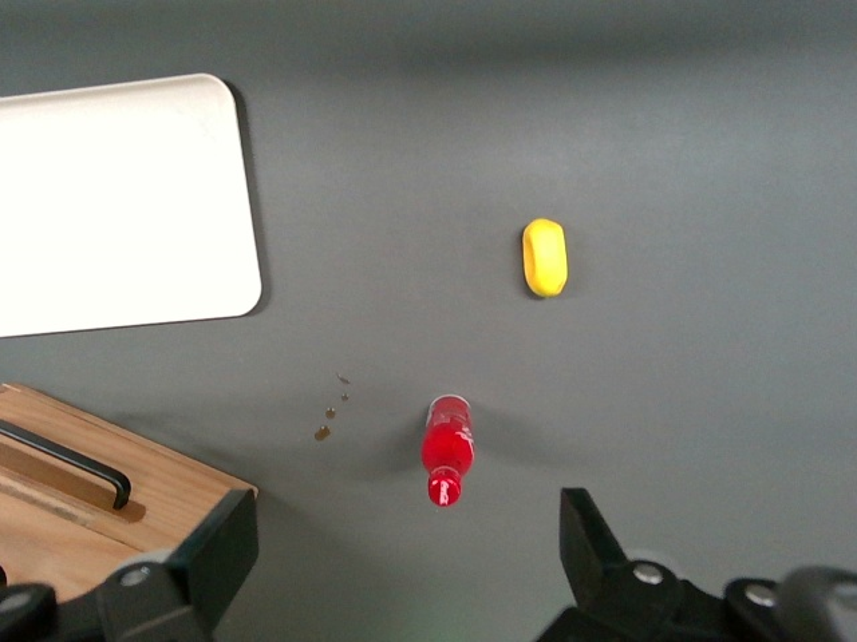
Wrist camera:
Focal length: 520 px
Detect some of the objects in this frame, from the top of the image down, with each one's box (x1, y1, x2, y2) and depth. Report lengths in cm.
1. white tray: [0, 75, 261, 337], 58.4 cm
2. yellow soap bar: [522, 218, 568, 297], 53.0 cm
3. wooden box: [0, 384, 254, 601], 45.7 cm
4. red bottle: [422, 395, 474, 507], 47.6 cm

